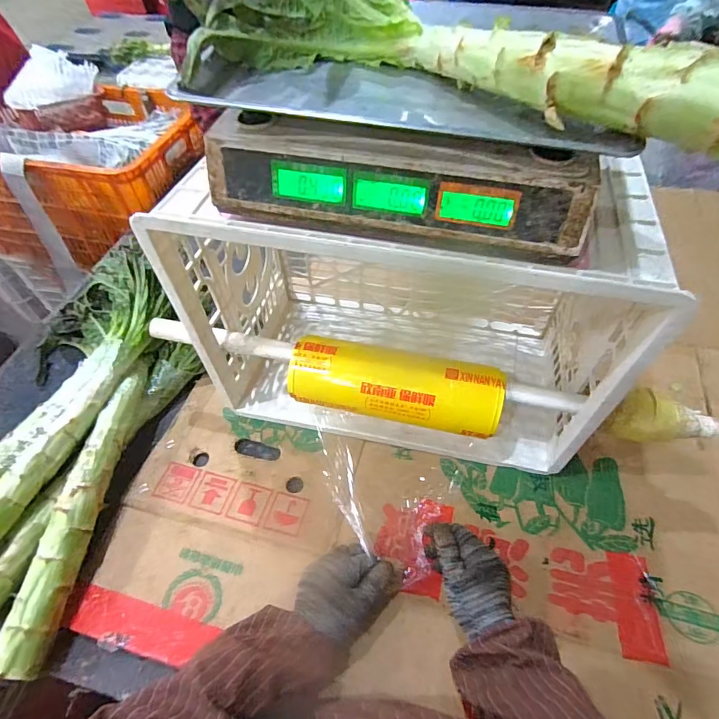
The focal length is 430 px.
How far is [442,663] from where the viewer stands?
1.512 feet

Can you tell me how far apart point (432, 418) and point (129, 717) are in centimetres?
39.5

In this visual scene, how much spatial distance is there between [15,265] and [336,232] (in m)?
1.277

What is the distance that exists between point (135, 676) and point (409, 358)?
474 mm

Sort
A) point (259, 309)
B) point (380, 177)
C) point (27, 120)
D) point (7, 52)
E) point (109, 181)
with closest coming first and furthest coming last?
point (380, 177), point (259, 309), point (7, 52), point (109, 181), point (27, 120)

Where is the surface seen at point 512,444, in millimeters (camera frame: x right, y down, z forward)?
(222, 125, 617)

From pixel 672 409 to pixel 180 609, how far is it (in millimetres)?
621

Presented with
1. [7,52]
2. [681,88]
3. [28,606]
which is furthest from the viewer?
[7,52]

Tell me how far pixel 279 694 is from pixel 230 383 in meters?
0.392

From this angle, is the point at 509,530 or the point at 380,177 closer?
the point at 380,177

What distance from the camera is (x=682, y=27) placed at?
1130 millimetres

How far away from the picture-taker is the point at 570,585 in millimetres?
509

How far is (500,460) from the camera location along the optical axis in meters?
0.600

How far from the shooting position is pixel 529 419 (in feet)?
2.080

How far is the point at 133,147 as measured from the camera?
104.2 cm

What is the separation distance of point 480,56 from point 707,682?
0.632 metres

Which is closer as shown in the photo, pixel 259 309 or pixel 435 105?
pixel 435 105

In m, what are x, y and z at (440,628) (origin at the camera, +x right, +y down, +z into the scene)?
(0.096, 0.316, 0.487)

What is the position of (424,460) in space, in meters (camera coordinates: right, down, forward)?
(0.094, 0.148, 0.614)

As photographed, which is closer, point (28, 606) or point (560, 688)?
point (560, 688)

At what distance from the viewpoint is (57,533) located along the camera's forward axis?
49.5 centimetres

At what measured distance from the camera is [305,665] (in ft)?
1.304

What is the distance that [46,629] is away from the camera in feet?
1.481
